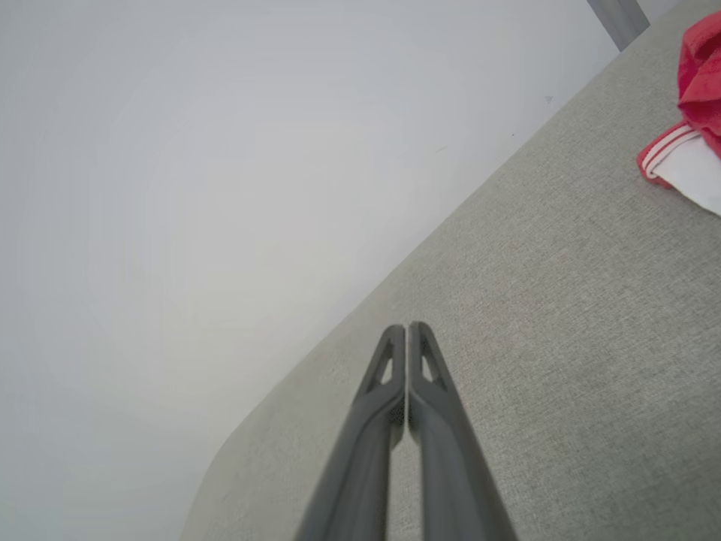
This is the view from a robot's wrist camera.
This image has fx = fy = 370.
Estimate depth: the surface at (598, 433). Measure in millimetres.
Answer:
156 millimetres.
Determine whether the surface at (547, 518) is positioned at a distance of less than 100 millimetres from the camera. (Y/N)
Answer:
N.
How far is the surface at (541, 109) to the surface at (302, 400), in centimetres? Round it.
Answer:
50 centimetres.
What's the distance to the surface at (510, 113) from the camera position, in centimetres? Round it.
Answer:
50 centimetres.
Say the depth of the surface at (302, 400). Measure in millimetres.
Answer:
445 millimetres.
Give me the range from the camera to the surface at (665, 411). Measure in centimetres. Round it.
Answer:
14 centimetres.
